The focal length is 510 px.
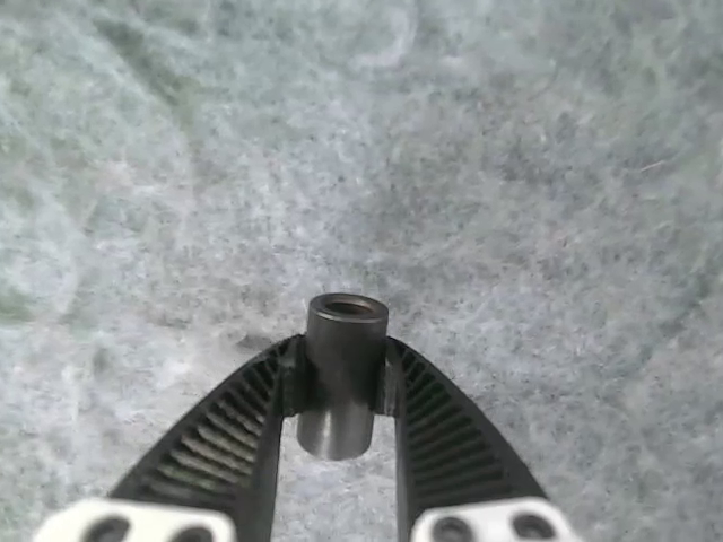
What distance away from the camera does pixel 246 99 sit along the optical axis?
5.22 inches

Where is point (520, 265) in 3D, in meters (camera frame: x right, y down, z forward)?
(0.041, -0.002, 0.143)

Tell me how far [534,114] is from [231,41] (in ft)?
0.26

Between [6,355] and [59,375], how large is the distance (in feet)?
0.06

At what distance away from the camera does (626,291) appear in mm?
144

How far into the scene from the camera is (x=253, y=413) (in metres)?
0.10

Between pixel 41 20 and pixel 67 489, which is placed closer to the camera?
pixel 41 20

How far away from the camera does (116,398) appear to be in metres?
0.16

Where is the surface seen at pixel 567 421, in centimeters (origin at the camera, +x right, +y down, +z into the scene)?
(5.9, 4.5, 15.4)

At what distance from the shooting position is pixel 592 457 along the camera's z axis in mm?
156

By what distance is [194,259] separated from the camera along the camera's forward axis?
14.5 cm

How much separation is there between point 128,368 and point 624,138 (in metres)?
0.15

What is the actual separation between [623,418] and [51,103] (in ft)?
0.60

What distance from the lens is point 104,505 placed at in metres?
0.07

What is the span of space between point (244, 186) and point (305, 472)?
0.297 ft

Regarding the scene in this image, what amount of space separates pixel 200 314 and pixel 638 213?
4.95 inches

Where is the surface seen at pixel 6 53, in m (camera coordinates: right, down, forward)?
(-0.095, -0.057, 0.131)

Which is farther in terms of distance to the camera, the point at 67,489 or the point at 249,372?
the point at 67,489

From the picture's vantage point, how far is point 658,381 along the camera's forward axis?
0.490 feet

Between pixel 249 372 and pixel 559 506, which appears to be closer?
pixel 249 372

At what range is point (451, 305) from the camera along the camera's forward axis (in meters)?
0.15
